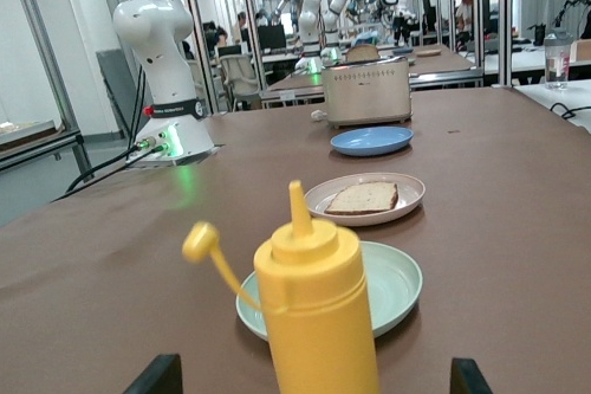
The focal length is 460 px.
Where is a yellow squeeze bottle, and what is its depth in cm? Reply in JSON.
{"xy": [309, 264], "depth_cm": 23.7}
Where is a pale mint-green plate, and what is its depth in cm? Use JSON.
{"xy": [393, 272], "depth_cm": 52.2}
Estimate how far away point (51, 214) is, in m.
0.889
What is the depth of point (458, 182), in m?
0.814
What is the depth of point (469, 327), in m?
0.435
